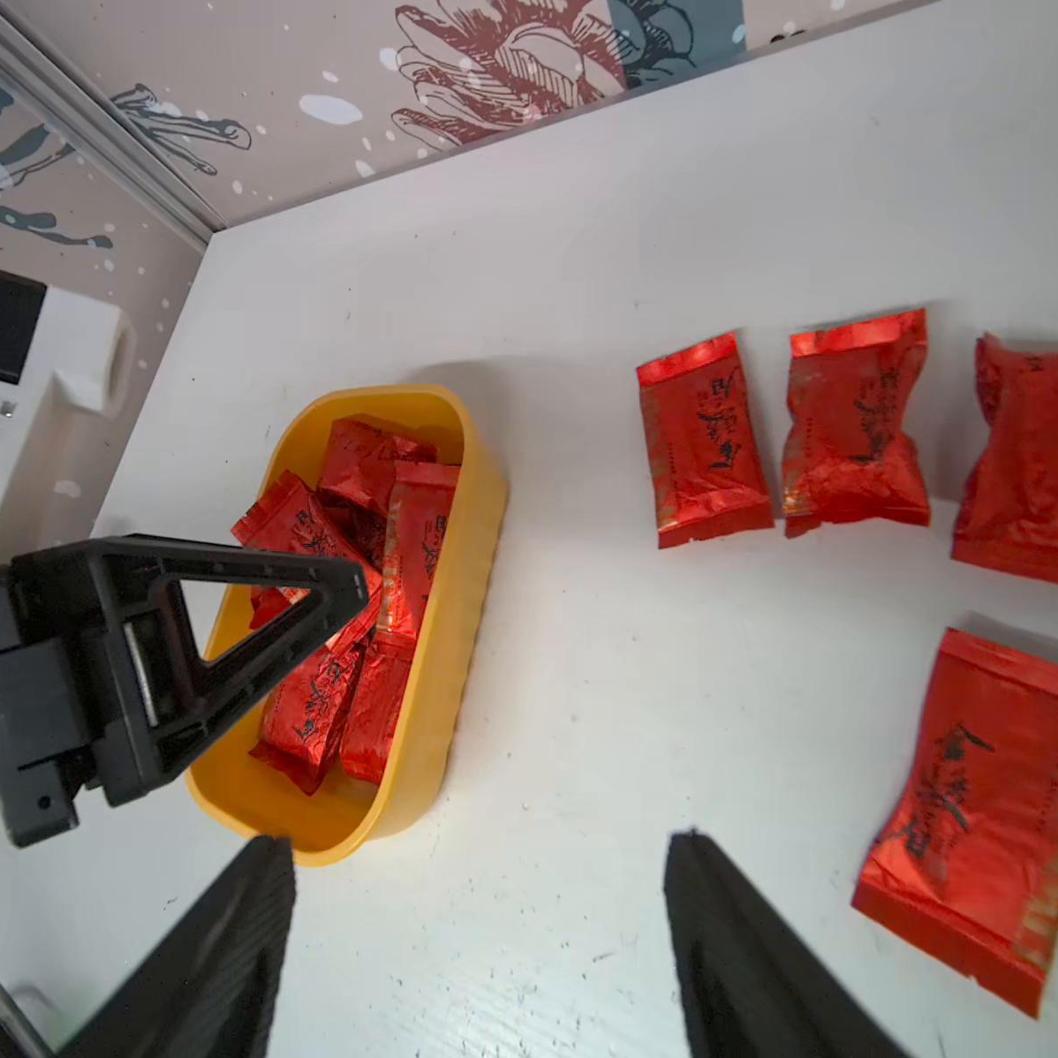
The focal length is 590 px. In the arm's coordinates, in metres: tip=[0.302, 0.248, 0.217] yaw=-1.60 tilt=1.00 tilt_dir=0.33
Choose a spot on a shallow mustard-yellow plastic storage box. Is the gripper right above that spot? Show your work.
Shallow mustard-yellow plastic storage box: at (244, 792)
Going straight down, the gripper lands at: (706, 843)
Error right in the picture ≈ -0.247 m
Error up in the picture ≈ 0.022 m
Picture right, in the arm's axes = (cos(yaw), sin(yaw)) = (cos(-1.60), sin(-1.60)) = (-0.029, -1.000)
Picture up, in the arm's axes = (-sin(yaw), cos(yaw)) = (1.000, -0.029)
Move = error right × picture right + error up × picture up = -0.247 × (-0.029, -1.000) + 0.022 × (1.000, -0.029) = (0.029, 0.246) m
Target = tip + move = (0.302, 0.248) + (0.029, 0.246) = (0.331, 0.494) m
Length of the move = √(0.029² + 0.246²) = 0.248 m
Lined up (within 0.02 m)? 0.248 ≥ 0.02, so no
